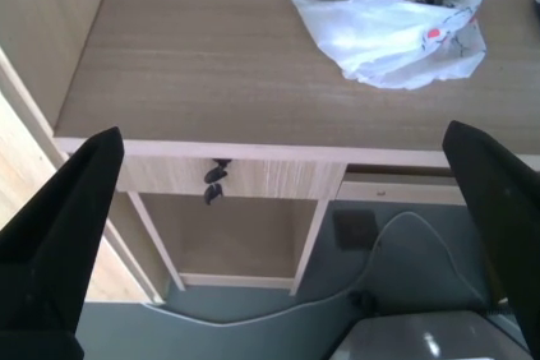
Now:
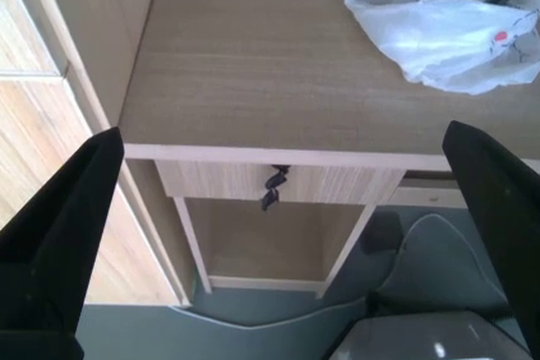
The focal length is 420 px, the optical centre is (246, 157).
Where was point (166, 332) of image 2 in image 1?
[139, 330]
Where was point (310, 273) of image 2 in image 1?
[282, 270]
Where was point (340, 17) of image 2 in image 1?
[286, 12]
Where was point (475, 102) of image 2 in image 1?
[413, 97]
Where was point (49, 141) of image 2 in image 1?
out of view
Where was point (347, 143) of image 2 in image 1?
[283, 136]
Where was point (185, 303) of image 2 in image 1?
[158, 300]
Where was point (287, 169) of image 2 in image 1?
[228, 163]
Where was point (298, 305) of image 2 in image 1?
[271, 302]
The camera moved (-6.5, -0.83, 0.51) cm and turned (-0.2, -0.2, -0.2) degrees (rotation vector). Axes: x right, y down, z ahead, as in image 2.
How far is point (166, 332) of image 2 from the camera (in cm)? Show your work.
Match in image 1: (139, 330)
Lens distortion: small
Without the rotation = (139, 330) rotated by (0.2, 0.2, 0.2) degrees = (140, 328)
Shift in x = 140 − 166 = -26 px
Pixels from centre = 140 − 246 = -106 px
Depth = (focal length × move right − pixels from centre × move ahead) ÷ shift = (420 × (-6.5) − (-106) × 0.51) ÷ (-26) = (-2730 − (-54.06)) ÷ (-26) = -2675.94 ÷ (-26) = 102.9 cm
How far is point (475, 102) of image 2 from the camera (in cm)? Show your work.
Match in image 1: (413, 97)
Lens distortion: small
Without the rotation = (413, 97) rotated by (0.2, 0.2, 0.2) degrees = (415, 96)
Shift in x = 415 − 475 = -60 px
Pixels from centre = 415 − 246 = 169 px
Depth = (focal length × move right − pixels from centre × move ahead) ÷ shift = (420 × (-6.5) − 169 × 0.51) ÷ (-60) = (-2730 − 86.19) ÷ (-60) = -2816.19 ÷ (-60) = 46.9 cm
